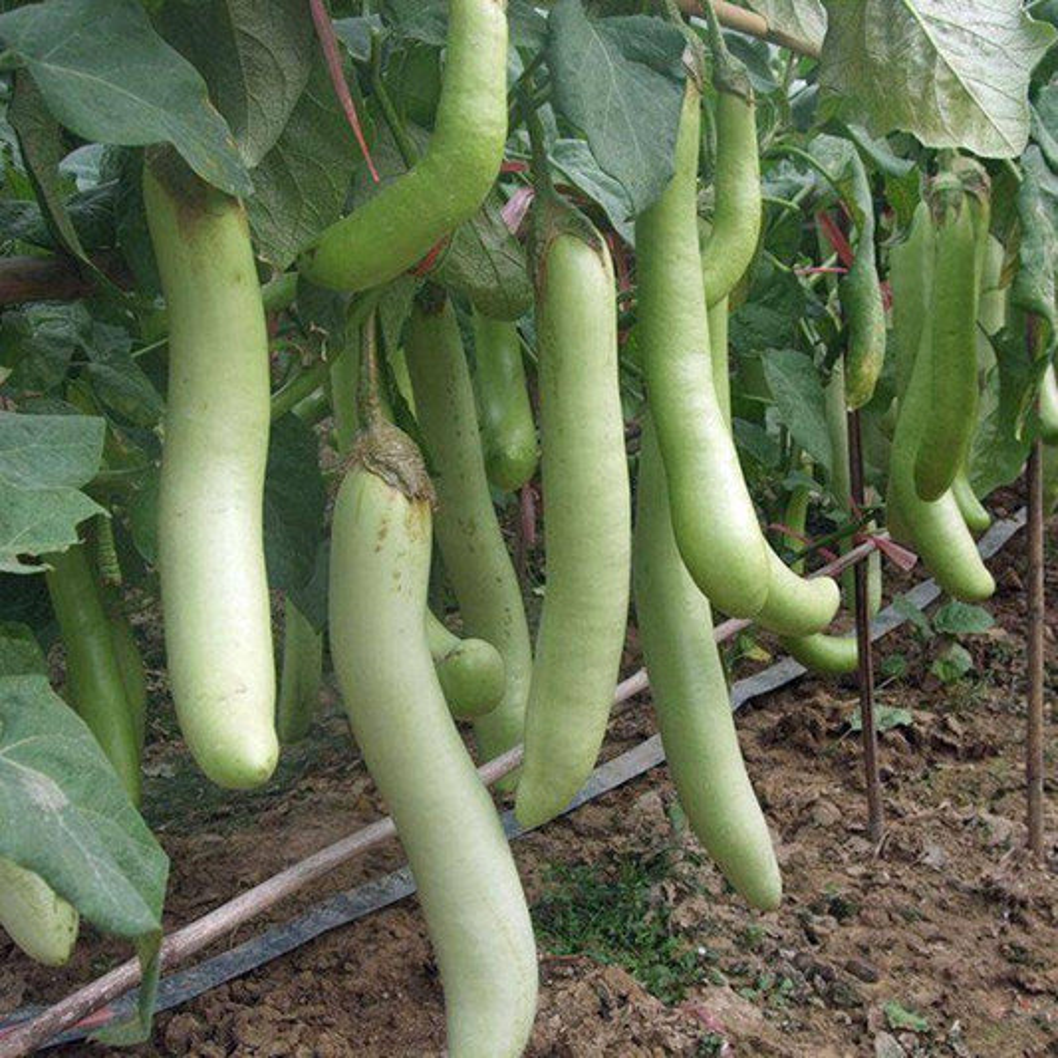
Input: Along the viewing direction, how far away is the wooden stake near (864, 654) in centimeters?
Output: The wooden stake near (864, 654) has a depth from the camera of 174.2 centimeters.
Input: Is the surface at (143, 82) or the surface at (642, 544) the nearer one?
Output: From the camera's viewpoint, the closer of the surface at (143, 82) and the surface at (642, 544) is the surface at (143, 82).
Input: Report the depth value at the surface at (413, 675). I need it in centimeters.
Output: In this image, the depth of the surface at (413, 675) is roughly 90.5 centimeters.
